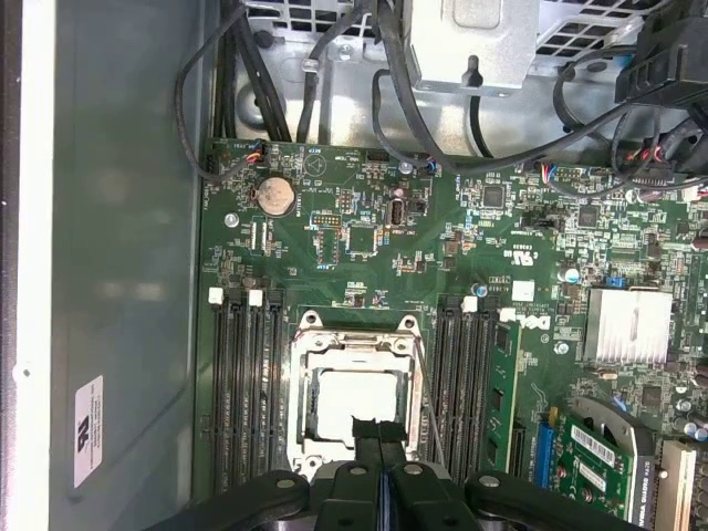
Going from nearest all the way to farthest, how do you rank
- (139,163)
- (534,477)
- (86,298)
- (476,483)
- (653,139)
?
(476,483) < (86,298) < (139,163) < (653,139) < (534,477)

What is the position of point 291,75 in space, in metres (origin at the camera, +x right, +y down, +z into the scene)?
(-0.036, -0.116, 0.257)

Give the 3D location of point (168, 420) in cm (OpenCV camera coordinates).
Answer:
(-9.0, 7.3, 21.3)

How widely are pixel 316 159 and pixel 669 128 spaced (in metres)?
0.209

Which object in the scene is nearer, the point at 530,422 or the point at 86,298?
the point at 86,298

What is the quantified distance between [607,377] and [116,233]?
273 mm

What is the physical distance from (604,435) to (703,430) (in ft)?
0.360

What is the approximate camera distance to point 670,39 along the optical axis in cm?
18.2

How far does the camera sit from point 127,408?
0.540 ft

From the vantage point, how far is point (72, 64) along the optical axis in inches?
3.88

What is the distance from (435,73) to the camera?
165mm

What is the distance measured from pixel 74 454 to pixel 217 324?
11.6 centimetres

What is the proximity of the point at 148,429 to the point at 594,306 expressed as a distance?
0.245 meters

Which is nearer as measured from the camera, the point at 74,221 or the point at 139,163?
the point at 74,221

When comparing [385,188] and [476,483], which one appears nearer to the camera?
[476,483]

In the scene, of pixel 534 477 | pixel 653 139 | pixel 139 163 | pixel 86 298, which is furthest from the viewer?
pixel 534 477

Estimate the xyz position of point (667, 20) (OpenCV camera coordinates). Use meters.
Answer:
(0.138, -0.110, 0.190)

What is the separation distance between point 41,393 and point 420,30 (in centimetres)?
16.5

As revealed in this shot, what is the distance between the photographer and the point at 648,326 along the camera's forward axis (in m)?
0.254

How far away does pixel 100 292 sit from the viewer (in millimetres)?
137

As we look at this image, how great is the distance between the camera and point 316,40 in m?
0.255

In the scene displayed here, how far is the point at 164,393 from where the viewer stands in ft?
0.669

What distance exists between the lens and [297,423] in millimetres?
252
